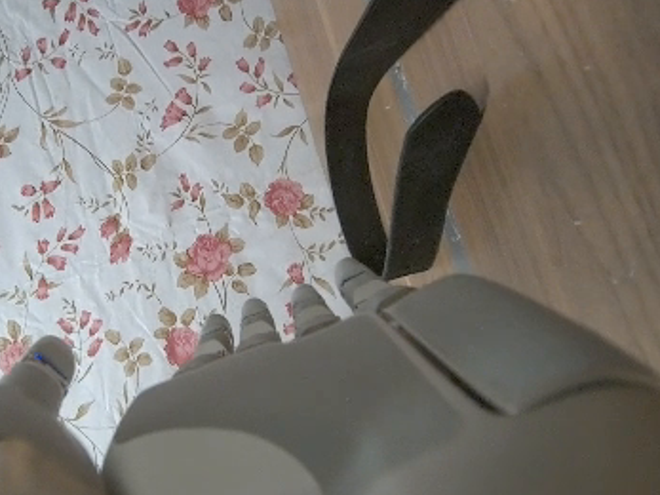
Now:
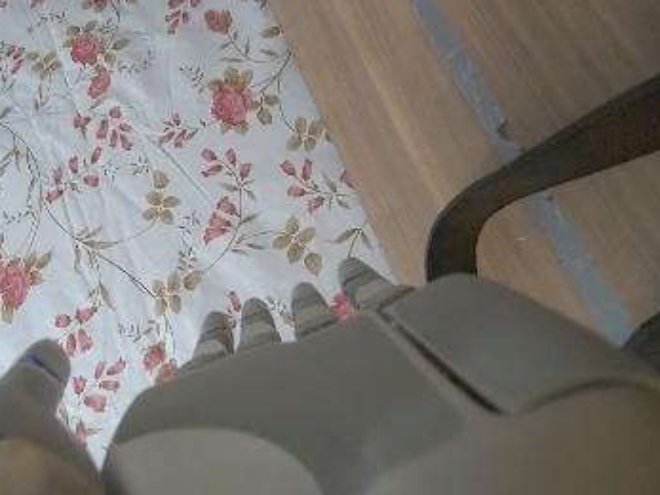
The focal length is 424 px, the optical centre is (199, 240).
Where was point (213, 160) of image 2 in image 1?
[175, 52]
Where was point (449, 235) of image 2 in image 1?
[341, 107]
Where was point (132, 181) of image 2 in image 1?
[97, 66]
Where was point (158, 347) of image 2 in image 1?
[114, 218]
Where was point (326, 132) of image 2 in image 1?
[280, 33]
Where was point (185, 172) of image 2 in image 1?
[148, 61]
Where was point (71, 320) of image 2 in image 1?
[36, 191]
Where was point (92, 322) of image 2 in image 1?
[55, 193]
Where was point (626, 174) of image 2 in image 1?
[434, 38]
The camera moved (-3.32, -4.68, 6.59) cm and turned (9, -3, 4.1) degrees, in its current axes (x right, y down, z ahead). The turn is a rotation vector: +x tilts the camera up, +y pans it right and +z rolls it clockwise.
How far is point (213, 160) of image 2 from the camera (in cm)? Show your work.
In image 1: (175, 52)
Lens distortion: small, but non-square pixels can throw off triangulation
Depth by eye ≈ 54.2 cm
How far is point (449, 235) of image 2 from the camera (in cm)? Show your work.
In image 1: (341, 107)
Lens distortion: small, but non-square pixels can throw off triangulation
Depth by eye ≈ 25.8 cm
